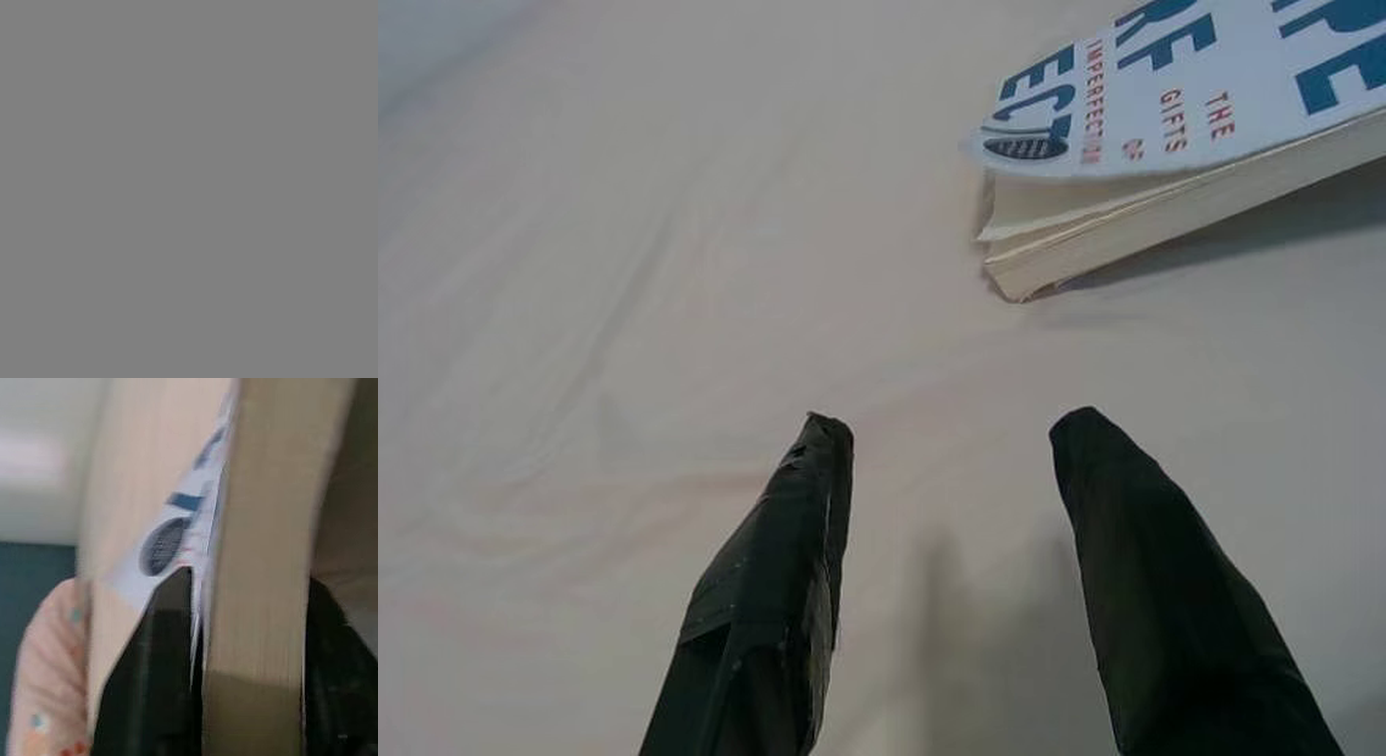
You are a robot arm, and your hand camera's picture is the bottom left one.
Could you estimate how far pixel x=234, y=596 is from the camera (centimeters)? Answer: Looks like 6.8 centimeters.
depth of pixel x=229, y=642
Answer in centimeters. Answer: About 6.9 centimeters from the camera.
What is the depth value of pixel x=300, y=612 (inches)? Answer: About 2.7 inches from the camera.
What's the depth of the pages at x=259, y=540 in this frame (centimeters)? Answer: Close to 6.7 centimeters.
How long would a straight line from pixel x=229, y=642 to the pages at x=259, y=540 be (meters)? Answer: About 0.015 meters apart.
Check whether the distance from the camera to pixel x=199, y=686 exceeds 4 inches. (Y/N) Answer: N.
